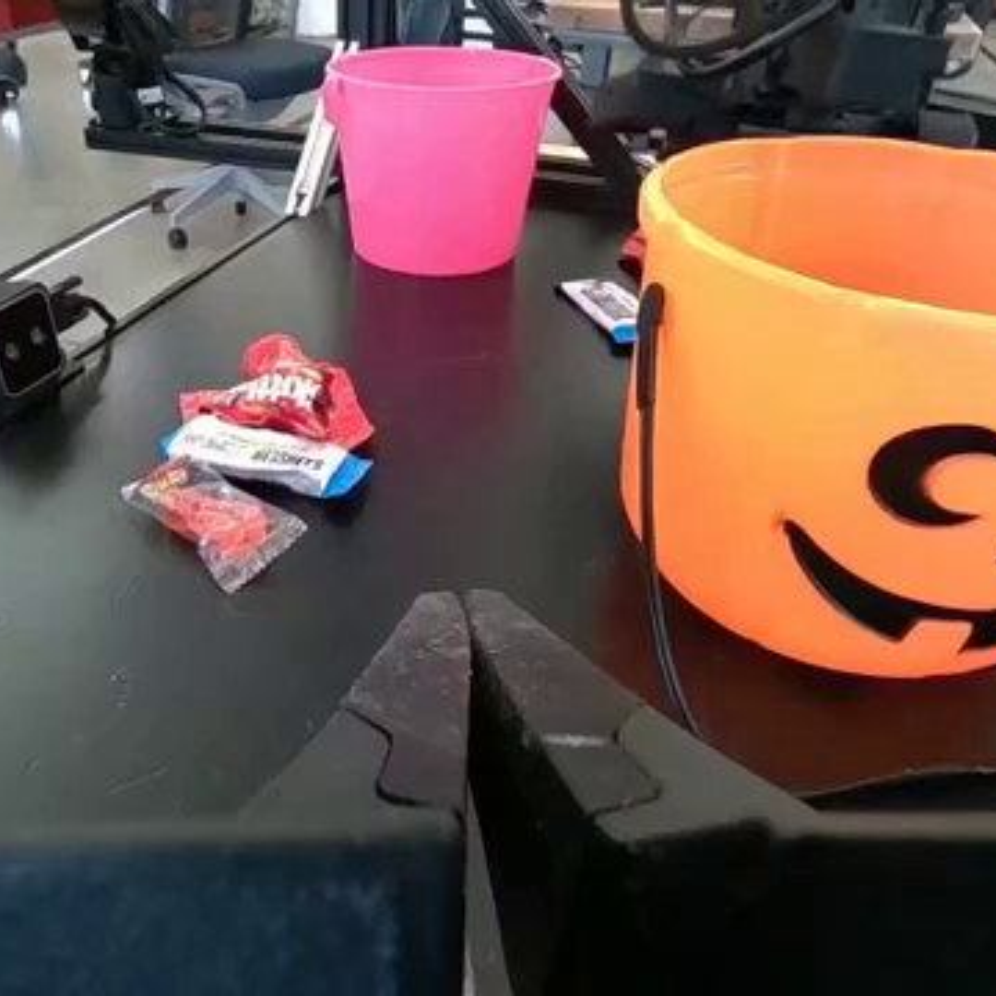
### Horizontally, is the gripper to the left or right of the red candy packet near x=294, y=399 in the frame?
right

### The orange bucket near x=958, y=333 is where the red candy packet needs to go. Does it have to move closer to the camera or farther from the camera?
closer

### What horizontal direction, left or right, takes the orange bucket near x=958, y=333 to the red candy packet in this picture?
left

